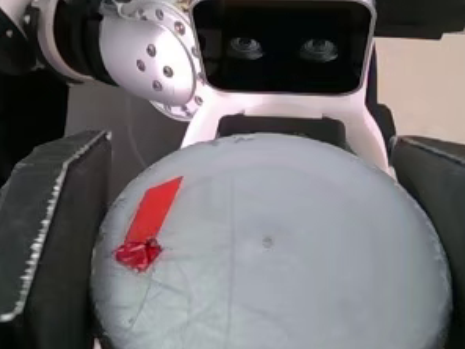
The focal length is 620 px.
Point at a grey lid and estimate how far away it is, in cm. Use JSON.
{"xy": [291, 301], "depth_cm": 7.4}
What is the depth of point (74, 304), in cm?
7.2
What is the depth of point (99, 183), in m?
0.090
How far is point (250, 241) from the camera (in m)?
0.079
